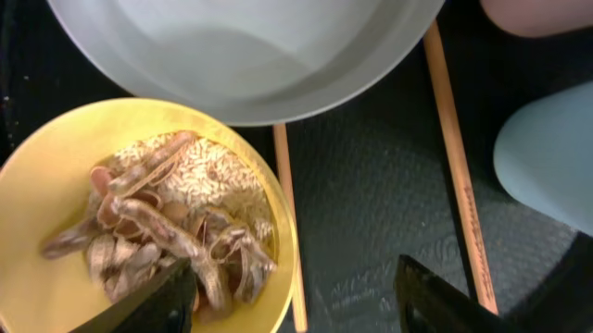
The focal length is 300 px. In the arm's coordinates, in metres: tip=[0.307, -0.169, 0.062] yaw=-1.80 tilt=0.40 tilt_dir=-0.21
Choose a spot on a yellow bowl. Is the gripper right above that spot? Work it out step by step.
Yellow bowl: at (52, 300)
Where the gripper would land: (294, 250)
Error right in the picture ~ -0.107 m
Error up in the picture ~ -0.028 m
Picture right, in the arm's axes = (cos(yaw), sin(yaw)) = (cos(-1.80), sin(-1.80)) = (-0.227, -0.974)
Picture up, in the arm's axes = (-sin(yaw), cos(yaw)) = (0.974, -0.227)
Move = error right * picture right + error up * picture up = -0.107 * (-0.227, -0.974) + (-0.028) * (0.974, -0.227) = (-0.003, 0.111) m
Target = tip + move = (0.307, -0.169) + (-0.003, 0.111) = (0.304, -0.058) m
Length of the move = sqrt((-0.003)**2 + 0.111**2) = 0.111 m
Lined up (within 0.02 m)? 0.111 >= 0.02, so no
